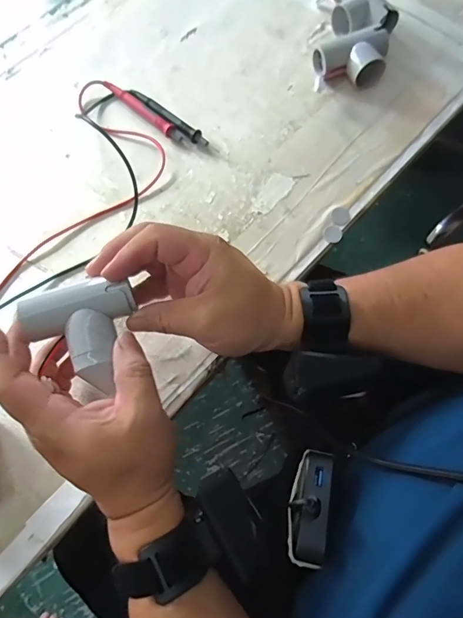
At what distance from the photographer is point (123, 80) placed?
47.6cm

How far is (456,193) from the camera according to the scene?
4.352 ft

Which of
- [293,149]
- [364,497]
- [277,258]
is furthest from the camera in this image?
[293,149]

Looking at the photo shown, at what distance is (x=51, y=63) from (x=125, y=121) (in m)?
0.126

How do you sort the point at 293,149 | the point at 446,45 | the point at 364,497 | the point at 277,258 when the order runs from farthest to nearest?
the point at 446,45 > the point at 293,149 > the point at 277,258 > the point at 364,497

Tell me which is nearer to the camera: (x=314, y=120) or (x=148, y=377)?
(x=148, y=377)

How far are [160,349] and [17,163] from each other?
10.14 inches

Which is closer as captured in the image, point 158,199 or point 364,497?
point 364,497

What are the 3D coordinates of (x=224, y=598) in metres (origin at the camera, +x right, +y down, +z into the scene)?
(-0.005, 0.193, 0.282)

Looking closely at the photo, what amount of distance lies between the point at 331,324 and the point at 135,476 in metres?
0.175

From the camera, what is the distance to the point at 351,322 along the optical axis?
0.324 metres

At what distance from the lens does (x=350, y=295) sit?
32.5 cm

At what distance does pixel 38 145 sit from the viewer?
17.72 inches

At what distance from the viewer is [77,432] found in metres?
0.262

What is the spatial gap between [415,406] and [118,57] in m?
0.482

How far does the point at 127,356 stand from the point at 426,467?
20.4 cm

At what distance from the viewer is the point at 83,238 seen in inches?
16.05

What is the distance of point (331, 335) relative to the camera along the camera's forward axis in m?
0.328

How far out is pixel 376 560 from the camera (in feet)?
0.850

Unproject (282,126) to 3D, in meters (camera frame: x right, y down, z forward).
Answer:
(0.055, -0.194, 0.450)

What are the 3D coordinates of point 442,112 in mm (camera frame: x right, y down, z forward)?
(224, -208, 450)

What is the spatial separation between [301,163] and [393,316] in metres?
0.197

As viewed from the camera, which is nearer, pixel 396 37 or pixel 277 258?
pixel 277 258
